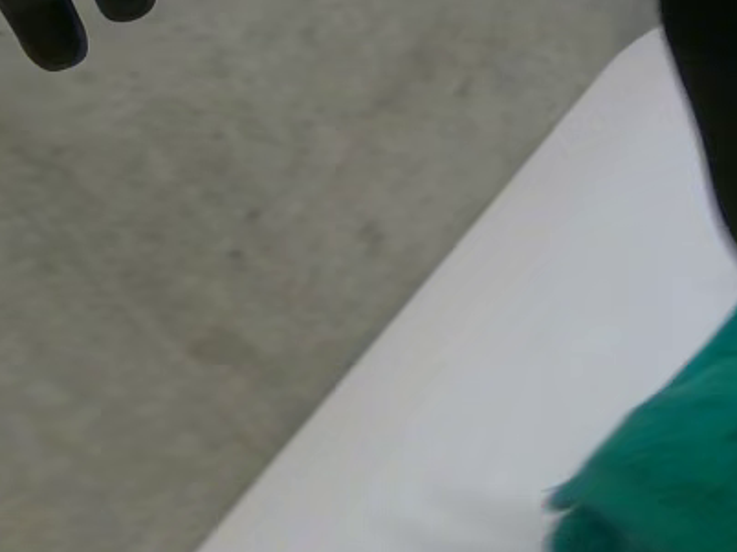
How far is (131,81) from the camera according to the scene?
2.034 feet

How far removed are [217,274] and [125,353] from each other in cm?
10.3

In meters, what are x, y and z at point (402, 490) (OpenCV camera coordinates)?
(0.019, 0.125, 0.433)

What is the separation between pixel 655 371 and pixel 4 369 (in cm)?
46.7

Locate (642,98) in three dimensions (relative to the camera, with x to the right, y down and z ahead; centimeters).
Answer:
(25.7, -16.8, 67.6)

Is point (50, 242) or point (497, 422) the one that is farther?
point (50, 242)

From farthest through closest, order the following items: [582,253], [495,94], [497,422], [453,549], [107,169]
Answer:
[495,94] > [107,169] > [582,253] > [497,422] > [453,549]

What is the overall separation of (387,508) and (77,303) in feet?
1.028

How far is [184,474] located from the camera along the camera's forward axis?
60.6cm

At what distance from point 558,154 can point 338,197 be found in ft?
0.752

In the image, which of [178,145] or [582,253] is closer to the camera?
[582,253]

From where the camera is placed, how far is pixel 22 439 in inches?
21.80

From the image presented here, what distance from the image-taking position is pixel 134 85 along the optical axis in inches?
24.45

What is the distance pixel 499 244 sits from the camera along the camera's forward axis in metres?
0.651

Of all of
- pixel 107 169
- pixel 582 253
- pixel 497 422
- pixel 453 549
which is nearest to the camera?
pixel 453 549

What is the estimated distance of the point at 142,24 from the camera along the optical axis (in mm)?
630

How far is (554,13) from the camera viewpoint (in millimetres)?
851

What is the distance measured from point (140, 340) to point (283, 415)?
14.3cm

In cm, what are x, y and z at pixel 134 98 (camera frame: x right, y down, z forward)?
(-20.7, -15.8, 62.0)

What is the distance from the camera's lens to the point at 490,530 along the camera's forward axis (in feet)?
1.131

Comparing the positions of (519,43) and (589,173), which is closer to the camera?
(589,173)

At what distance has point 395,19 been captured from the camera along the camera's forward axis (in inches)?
29.55

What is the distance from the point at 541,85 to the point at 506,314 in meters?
0.411
